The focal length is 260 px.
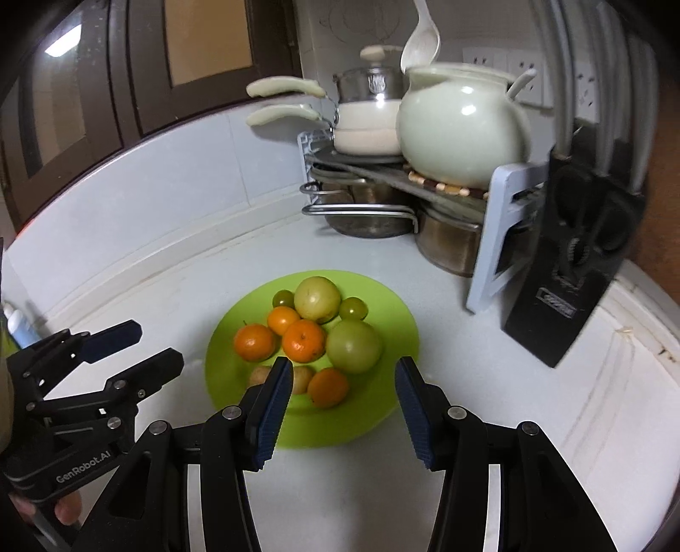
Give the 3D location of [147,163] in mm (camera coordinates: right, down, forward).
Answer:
(-346, -226, 323)

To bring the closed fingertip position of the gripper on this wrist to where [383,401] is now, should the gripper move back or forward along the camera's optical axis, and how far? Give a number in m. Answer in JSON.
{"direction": "forward", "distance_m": 0.069}

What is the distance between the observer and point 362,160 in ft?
1.089

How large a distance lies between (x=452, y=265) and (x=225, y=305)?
1.022 feet

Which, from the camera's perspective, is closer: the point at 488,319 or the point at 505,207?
the point at 505,207

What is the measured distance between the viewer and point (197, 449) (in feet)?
0.198

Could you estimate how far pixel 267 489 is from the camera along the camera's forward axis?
0.160 metres

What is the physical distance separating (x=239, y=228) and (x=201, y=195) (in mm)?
105

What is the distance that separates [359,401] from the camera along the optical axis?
0.205 m

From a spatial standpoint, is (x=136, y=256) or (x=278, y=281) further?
(x=136, y=256)

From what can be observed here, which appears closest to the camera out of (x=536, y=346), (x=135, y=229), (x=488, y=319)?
(x=536, y=346)

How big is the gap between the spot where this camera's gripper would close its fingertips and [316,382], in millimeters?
87

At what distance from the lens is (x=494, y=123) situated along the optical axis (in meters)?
0.167

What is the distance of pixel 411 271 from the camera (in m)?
0.351

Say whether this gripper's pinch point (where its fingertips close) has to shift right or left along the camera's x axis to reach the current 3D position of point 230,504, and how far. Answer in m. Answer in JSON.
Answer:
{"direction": "left", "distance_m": 0.026}

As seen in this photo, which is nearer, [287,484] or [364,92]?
[287,484]

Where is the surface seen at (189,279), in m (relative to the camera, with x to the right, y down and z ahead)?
(-0.266, -0.021, 0.395)

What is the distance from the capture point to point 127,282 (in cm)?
39.2

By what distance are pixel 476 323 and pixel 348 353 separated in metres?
0.157

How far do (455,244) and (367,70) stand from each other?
0.283 meters

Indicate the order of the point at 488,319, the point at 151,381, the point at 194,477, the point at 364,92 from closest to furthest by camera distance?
the point at 151,381
the point at 194,477
the point at 488,319
the point at 364,92

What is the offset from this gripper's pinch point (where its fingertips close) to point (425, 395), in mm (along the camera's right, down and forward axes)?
(27, 0, -46)

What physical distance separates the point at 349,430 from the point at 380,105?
38.5 centimetres

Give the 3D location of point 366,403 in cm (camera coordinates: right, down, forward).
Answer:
(1.9, 9.2, 20.1)

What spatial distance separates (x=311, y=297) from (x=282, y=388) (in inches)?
6.68

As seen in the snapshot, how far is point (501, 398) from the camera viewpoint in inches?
7.77

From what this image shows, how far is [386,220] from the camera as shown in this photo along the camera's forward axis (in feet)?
1.285
